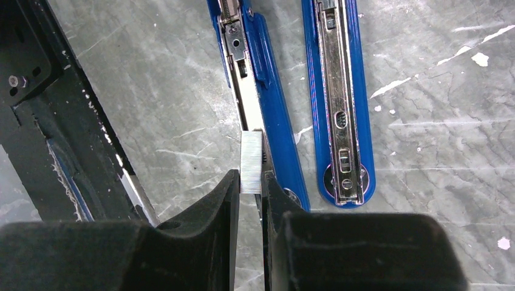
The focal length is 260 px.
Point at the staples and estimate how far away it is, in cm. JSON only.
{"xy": [252, 162], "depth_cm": 14.2}
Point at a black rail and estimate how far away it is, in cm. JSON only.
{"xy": [73, 139], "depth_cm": 23.7}
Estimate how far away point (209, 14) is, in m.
0.186
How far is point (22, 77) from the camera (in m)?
0.228
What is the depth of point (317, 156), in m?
0.176
